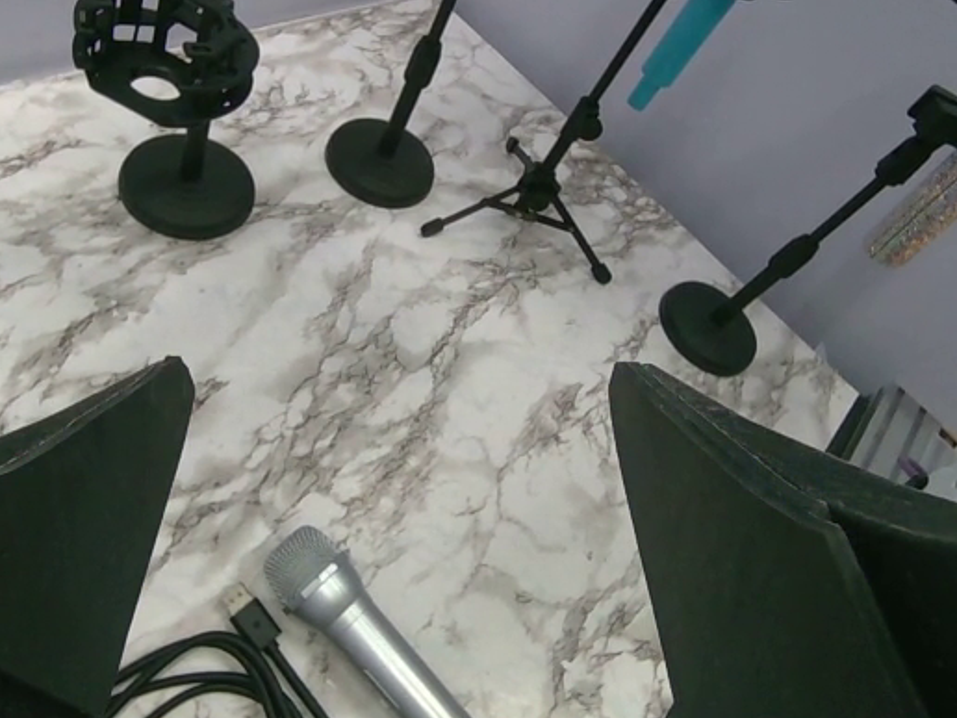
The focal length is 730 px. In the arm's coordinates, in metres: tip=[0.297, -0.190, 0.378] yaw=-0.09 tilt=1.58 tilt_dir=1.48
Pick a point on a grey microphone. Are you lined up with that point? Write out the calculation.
Grey microphone: at (312, 577)
Where the gripper would land if lowered straight down: (201, 711)
Gap right in the image ≈ 0.045 m
Gap up in the image ≈ 0.064 m
Image right, in the arm's axes = (cos(yaw), sin(yaw)) = (cos(-0.09), sin(-0.09)) = (0.996, -0.090)
Image up, in the arm's axes = (-sin(yaw), cos(yaw)) = (0.090, 0.996)
Move = gap right × image right + gap up × image up = 0.045 × (0.996, -0.090) + 0.064 × (0.090, 0.996) = (0.051, 0.060) m
New position = tip + move = (0.297, -0.190) + (0.051, 0.060) = (0.348, -0.130) m
Length of the move = √(0.051² + 0.060²) = 0.079 m
Lined up (within 0.02 m)? 0.079 ≥ 0.02, so no
